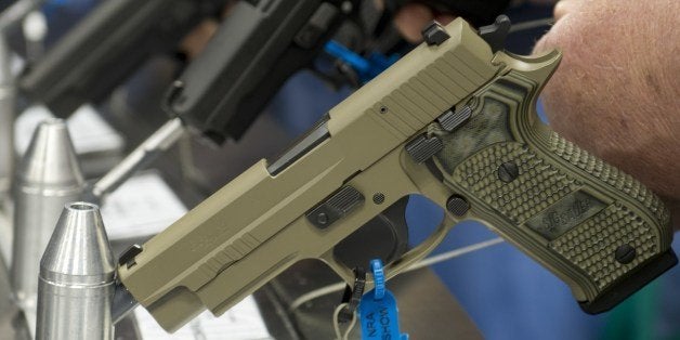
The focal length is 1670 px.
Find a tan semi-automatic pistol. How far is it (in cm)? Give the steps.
Location: (421, 153)
Edge pixels: (122, 257), (638, 183)
Size in pixels = sqrt((638 - 122)^2 + (257 - 183)^2) = 521 px
Real size ≈ 20.8 cm
Depth = focal length * real size / size in pixels = 1670 * 20.8 / 521 = 66.7 cm
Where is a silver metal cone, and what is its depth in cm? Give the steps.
Location: (41, 201)
Edge pixels: (30, 323), (59, 119)
Size in pixels = sqrt((59 - 30)^2 + (323 - 119)^2) = 206 px
Real size ≈ 9.5 cm
Depth = focal length * real size / size in pixels = 1670 * 9.5 / 206 = 77.0 cm
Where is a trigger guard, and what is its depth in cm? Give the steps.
Location: (376, 238)
Edge pixels: (340, 263), (405, 219)
Size in pixels = sqrt((405 - 340)^2 + (263 - 219)^2) = 78 px
Real size ≈ 3.3 cm
Depth = focal length * real size / size in pixels = 1670 * 3.3 / 78 = 70.7 cm
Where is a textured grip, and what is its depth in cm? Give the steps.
Location: (554, 198)
Edge pixels: (433, 125), (652, 278)
Size in pixels = sqrt((652 - 433)^2 + (278 - 125)^2) = 267 px
Real size ≈ 10.7 cm
Depth = focal length * real size / size in pixels = 1670 * 10.7 / 267 = 66.9 cm
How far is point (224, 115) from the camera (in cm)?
89.7
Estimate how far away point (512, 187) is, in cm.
66.6
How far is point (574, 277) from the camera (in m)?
0.684
